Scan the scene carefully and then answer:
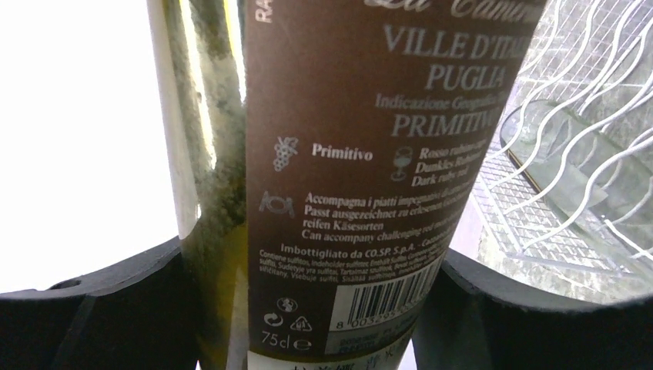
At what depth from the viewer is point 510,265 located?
0.47 metres

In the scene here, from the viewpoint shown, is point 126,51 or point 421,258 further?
point 126,51

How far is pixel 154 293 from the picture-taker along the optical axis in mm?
88

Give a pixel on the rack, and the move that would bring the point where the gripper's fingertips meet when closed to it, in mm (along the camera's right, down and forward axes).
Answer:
(574, 154), offset (306, -57, 247)

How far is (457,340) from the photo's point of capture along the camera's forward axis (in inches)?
3.41

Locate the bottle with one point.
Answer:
[347,177]

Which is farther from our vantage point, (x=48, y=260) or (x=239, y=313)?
(x=48, y=260)

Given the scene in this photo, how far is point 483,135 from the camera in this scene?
60 mm

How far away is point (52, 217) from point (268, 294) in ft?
1.83

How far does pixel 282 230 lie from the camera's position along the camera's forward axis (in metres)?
0.06

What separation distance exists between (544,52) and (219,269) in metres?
0.59

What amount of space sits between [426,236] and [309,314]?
0.03 meters

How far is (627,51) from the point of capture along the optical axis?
36.3 centimetres

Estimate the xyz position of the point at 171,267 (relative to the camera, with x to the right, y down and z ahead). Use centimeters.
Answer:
(-4.5, 2.3, 9.6)

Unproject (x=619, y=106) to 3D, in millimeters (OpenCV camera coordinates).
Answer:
(321, -88, 358)

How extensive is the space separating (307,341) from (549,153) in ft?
1.45

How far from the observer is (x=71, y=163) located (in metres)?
0.47

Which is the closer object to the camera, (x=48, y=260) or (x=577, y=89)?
(x=577, y=89)

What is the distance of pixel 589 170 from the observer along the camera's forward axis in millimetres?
375
